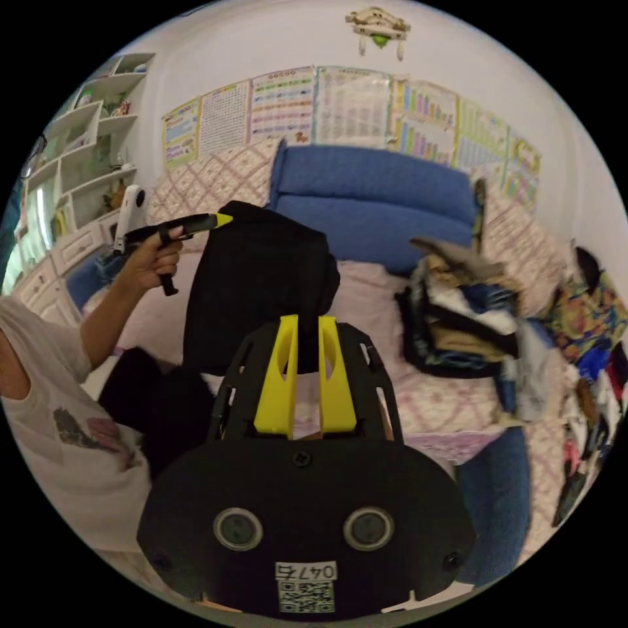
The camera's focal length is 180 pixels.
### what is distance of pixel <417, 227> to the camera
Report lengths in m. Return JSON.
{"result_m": 0.750}

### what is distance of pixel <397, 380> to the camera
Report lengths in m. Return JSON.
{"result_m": 0.462}

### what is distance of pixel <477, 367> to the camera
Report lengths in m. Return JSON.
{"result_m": 0.410}

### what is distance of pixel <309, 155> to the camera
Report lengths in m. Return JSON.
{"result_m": 0.749}

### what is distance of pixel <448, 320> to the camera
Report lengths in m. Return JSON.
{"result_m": 0.403}

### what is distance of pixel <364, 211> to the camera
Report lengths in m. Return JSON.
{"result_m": 0.782}

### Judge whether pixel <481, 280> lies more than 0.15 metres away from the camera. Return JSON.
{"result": true}

